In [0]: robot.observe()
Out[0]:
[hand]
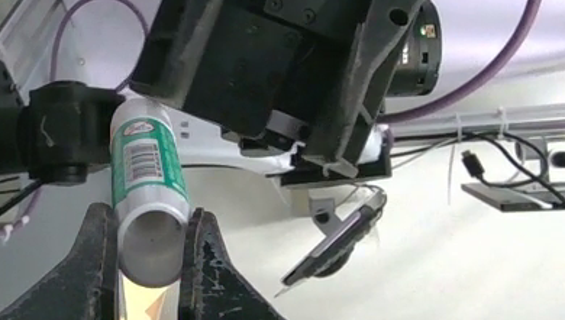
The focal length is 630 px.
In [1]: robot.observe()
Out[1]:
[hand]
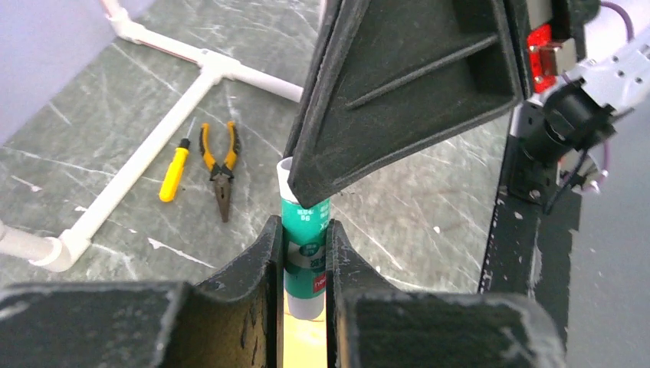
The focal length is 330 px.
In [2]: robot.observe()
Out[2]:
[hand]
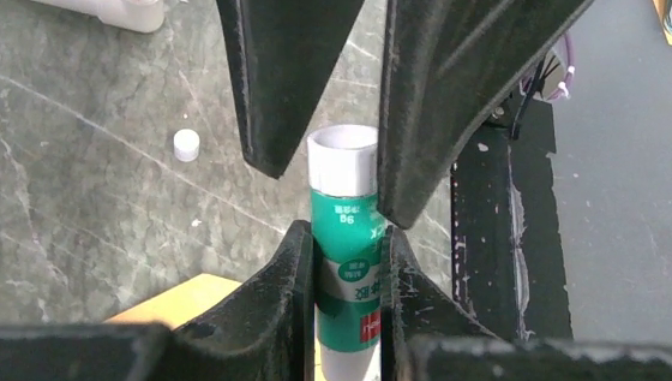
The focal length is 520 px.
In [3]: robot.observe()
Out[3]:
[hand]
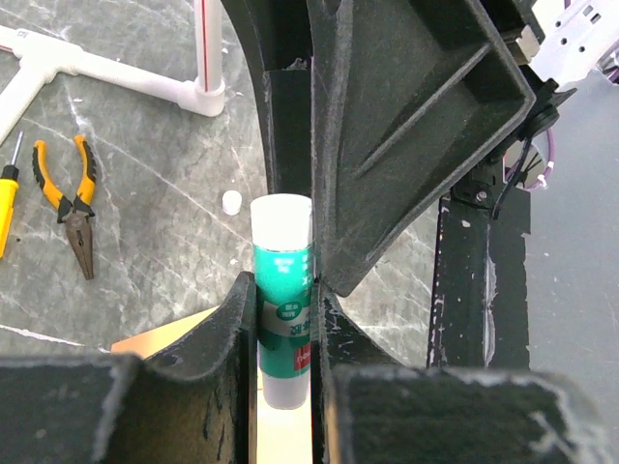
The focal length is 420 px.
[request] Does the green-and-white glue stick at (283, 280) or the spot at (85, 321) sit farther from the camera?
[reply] spot at (85, 321)
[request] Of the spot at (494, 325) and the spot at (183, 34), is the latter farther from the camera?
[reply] yes
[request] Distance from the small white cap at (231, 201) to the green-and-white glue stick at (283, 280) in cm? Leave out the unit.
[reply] 33.8
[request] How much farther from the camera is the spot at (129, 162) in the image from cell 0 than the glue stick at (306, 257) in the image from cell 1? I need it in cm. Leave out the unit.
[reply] 2.7
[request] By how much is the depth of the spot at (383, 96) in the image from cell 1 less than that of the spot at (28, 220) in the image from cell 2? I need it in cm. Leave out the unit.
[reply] 28.8
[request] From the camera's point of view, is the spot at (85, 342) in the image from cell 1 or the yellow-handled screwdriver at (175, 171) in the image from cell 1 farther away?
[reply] yellow-handled screwdriver at (175, 171) in the image from cell 1
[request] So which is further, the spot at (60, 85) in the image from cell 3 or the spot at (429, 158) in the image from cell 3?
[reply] spot at (60, 85) in the image from cell 3
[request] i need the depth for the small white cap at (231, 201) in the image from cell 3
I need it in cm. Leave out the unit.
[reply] 44.6
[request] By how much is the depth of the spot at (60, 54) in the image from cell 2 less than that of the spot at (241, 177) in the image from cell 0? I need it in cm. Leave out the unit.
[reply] 73.0
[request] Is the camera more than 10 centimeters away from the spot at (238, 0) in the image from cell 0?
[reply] yes
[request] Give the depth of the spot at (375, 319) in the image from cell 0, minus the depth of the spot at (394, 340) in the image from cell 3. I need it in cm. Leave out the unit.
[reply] 116.9
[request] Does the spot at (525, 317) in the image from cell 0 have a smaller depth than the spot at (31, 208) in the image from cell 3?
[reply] no
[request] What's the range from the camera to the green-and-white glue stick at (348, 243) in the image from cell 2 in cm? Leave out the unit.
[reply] 12.4
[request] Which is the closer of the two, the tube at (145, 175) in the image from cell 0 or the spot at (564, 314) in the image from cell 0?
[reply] tube at (145, 175) in the image from cell 0
